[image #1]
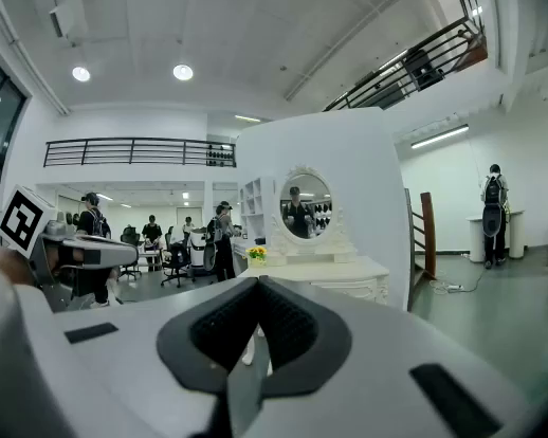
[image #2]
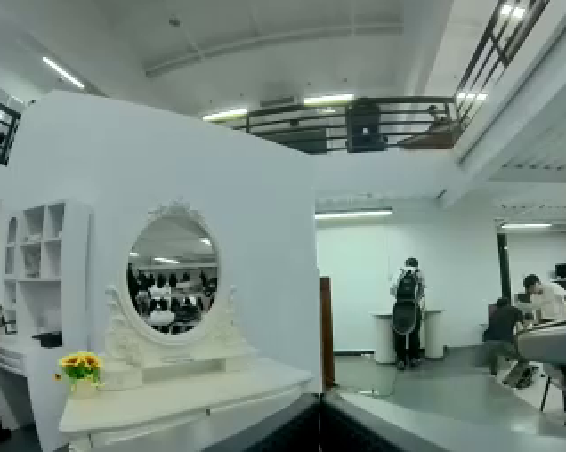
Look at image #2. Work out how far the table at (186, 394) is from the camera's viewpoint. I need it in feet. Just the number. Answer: 2.9
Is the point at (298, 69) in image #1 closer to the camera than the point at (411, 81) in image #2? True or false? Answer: True
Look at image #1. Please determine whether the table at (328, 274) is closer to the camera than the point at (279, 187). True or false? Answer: True
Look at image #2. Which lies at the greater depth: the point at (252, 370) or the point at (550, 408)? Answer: point at (550, 408)
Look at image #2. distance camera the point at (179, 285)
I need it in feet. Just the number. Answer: 4.3
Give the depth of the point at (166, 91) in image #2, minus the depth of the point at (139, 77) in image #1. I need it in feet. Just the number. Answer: 10.9
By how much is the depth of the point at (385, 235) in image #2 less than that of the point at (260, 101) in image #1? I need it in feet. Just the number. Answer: 2.2
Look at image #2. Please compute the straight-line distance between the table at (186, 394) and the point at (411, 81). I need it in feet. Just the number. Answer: 20.3
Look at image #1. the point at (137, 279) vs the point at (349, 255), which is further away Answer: point at (137, 279)
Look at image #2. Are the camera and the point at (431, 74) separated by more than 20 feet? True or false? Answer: False
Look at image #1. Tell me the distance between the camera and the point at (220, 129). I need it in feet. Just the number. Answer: 15.9
